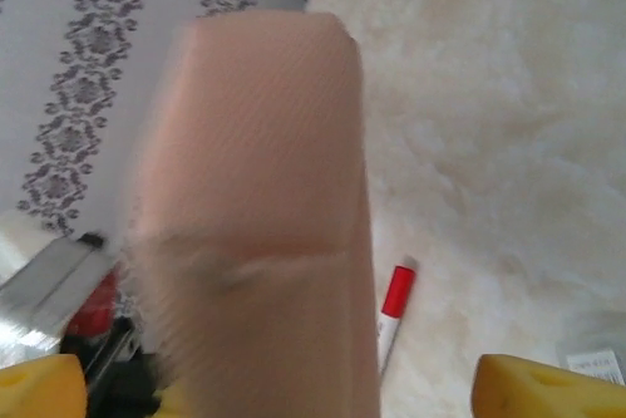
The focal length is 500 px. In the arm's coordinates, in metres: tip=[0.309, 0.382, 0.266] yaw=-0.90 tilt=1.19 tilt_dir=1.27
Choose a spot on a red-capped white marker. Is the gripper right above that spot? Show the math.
Red-capped white marker: at (394, 308)
Spot straight below the gripper: right of the image
Error right in the image: about -0.177 m
Error up in the image: about 0.069 m
Image right, in the arm's axes = (cos(yaw), sin(yaw)) = (cos(-0.90), sin(-0.90)) = (0.622, -0.783)
Image up, in the arm's axes = (-sin(yaw), cos(yaw)) = (0.783, 0.622)
Move = error right * image right + error up * image up = -0.177 * (0.622, -0.783) + 0.069 * (0.783, 0.622) = (-0.056, 0.182) m
Goal = tip + move = (0.309, 0.382) + (-0.056, 0.182) = (0.253, 0.564) m
Length of the move = sqrt((-0.056)^2 + 0.182^2) = 0.190 m
Lined up (within 0.02 m)? 0.190 >= 0.02, so no
